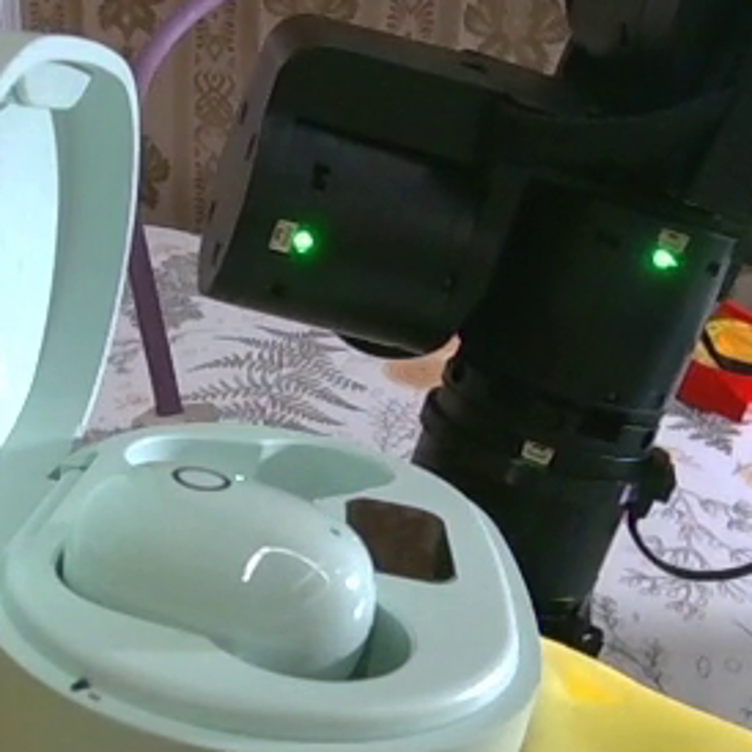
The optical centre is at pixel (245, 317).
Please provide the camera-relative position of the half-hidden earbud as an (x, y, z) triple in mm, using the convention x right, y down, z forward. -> [-3, 17, 79]
